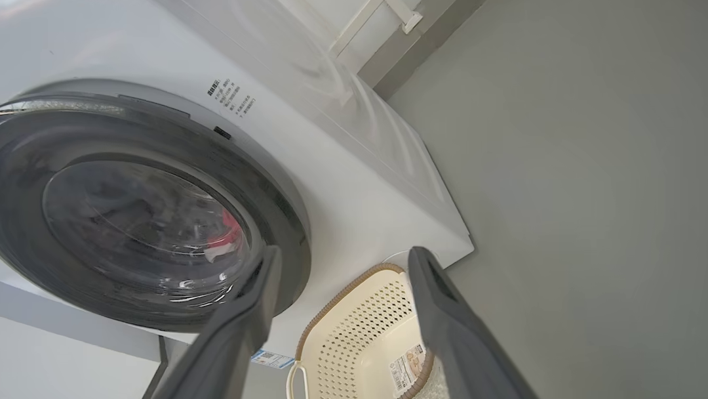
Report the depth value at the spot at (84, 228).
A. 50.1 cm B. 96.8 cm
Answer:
A.
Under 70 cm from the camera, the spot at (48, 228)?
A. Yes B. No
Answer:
A.
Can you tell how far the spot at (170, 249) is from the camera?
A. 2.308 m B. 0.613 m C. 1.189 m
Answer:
B.
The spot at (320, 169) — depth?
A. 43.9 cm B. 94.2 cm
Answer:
A.
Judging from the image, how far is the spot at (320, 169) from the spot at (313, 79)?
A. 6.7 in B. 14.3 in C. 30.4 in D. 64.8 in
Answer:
A.
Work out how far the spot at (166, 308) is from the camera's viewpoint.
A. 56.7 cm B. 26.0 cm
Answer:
A.
